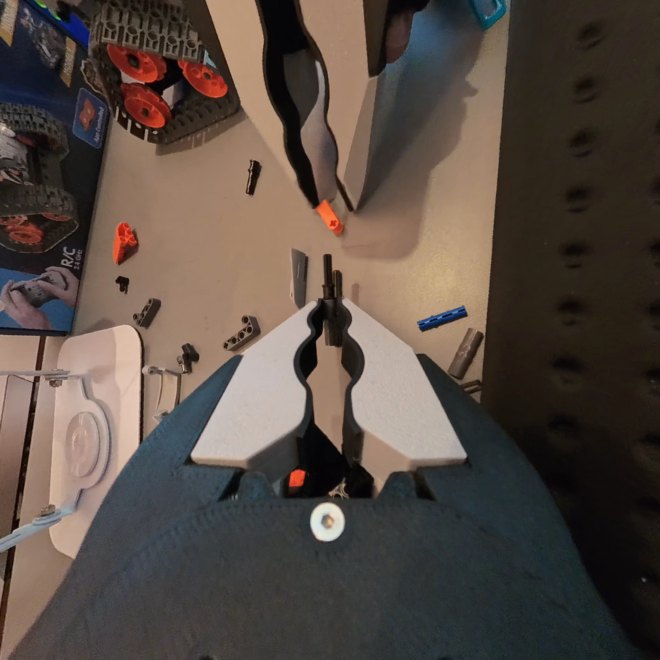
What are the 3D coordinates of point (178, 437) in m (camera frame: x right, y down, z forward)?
(-0.037, 0.026, 0.068)

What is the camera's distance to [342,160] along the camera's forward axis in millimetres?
140

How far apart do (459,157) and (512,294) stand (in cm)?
8.3

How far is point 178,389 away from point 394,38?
26.1cm

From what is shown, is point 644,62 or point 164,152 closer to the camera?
point 644,62

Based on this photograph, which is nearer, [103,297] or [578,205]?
[578,205]

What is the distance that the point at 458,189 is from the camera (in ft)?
0.480

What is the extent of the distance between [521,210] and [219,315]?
20.1cm

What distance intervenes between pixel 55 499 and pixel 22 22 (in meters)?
0.475

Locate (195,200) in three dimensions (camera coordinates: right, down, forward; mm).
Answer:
(-119, -114, 245)

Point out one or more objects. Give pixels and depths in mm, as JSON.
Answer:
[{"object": "tracked model", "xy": [161, 71], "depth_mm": 212}, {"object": "black studded mat", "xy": [578, 286], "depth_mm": 104}, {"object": "orange connector", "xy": [330, 218], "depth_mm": 172}, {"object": "blue pin", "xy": [442, 317], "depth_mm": 140}, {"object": "white tray", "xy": [96, 410], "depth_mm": 275}, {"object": "short black pin", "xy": [328, 286], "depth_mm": 142}]

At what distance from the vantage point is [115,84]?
0.223 meters

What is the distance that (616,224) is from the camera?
101 millimetres

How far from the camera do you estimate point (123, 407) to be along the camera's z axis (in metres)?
0.261

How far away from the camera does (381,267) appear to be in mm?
162

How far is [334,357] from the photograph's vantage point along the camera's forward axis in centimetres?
17.0

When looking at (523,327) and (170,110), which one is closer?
(523,327)

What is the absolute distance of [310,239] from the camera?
18.6 centimetres
